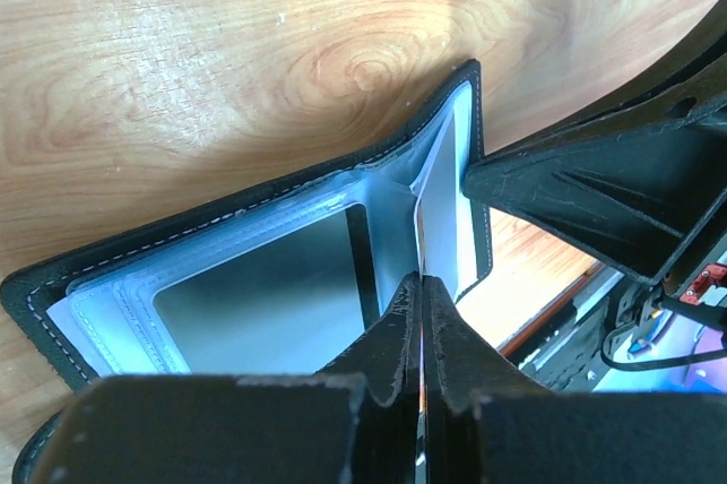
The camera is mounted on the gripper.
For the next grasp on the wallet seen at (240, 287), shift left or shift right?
Left!
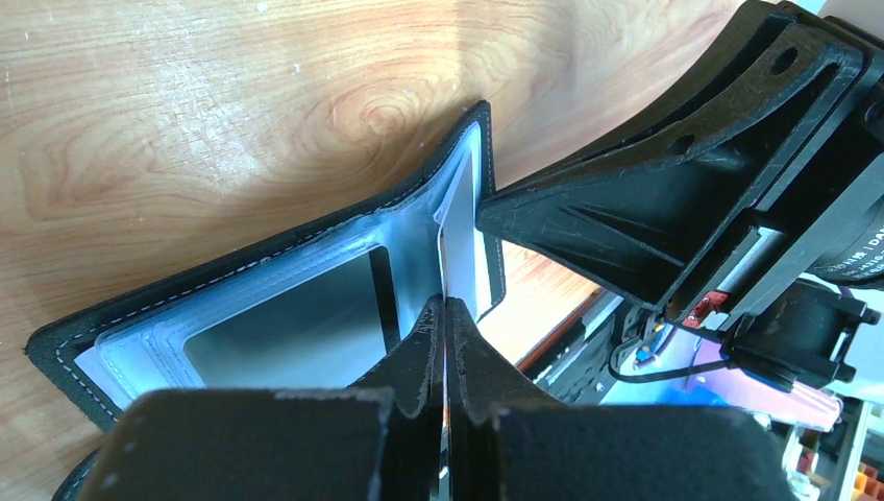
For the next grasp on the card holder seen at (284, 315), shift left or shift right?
Left!
